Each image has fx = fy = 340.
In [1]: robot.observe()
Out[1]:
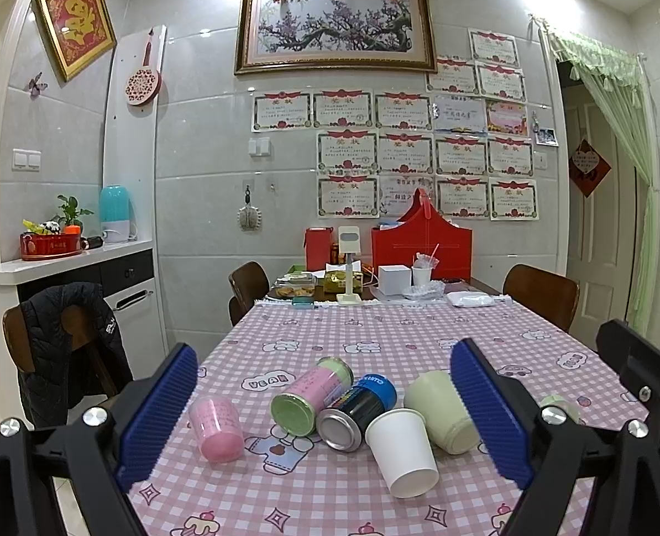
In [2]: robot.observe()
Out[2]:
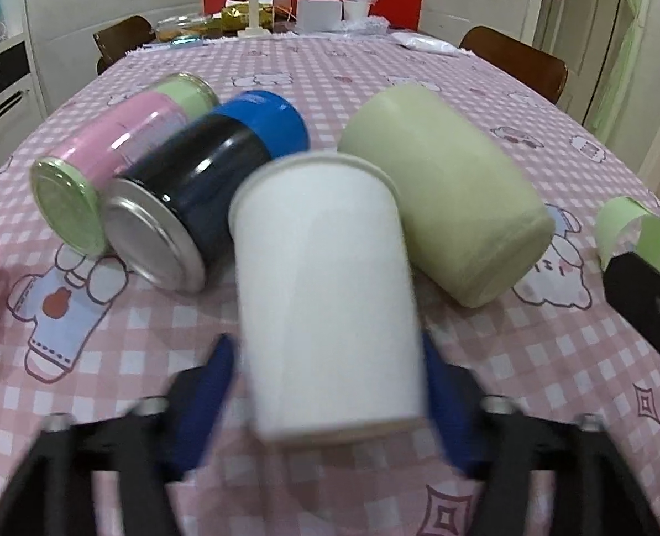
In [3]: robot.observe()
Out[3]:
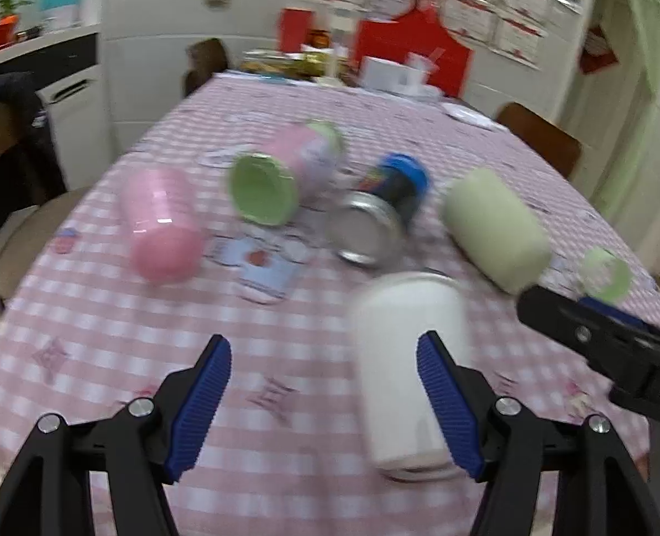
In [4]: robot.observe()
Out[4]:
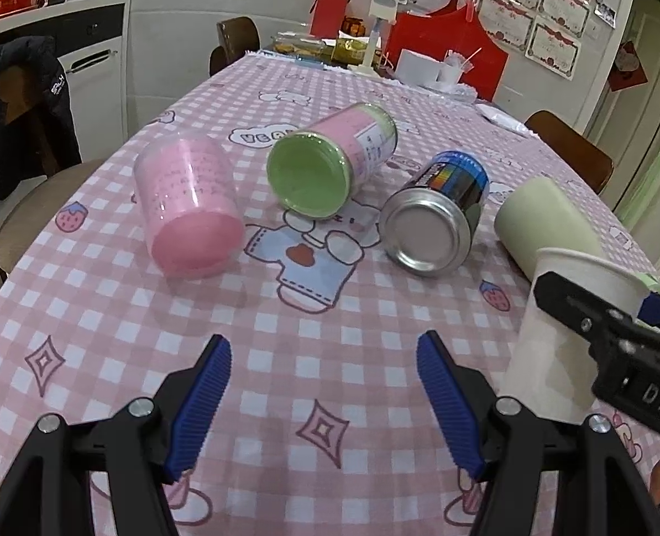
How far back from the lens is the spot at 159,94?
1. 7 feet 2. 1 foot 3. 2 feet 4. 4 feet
4
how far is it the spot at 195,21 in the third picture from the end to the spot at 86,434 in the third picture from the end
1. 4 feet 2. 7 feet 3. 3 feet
3
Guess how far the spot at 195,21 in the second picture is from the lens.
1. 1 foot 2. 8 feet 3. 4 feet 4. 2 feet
4
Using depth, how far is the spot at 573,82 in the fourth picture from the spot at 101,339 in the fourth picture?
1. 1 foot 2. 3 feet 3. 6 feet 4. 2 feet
3
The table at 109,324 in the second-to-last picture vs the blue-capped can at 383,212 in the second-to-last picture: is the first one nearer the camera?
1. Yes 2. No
1
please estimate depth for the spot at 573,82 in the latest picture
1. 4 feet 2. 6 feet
1
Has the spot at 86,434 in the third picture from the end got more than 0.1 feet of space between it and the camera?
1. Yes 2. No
1
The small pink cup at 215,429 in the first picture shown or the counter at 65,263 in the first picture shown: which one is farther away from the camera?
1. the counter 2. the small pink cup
1
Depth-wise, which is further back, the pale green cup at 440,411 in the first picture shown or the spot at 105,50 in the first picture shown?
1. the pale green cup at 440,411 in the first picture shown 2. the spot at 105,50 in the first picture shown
2
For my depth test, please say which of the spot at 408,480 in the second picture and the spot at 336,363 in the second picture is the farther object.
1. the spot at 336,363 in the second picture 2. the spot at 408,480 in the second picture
2
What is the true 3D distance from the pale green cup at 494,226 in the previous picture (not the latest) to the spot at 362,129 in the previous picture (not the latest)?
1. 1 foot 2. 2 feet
1
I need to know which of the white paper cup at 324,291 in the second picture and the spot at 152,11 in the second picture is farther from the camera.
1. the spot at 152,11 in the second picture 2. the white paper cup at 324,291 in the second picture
1
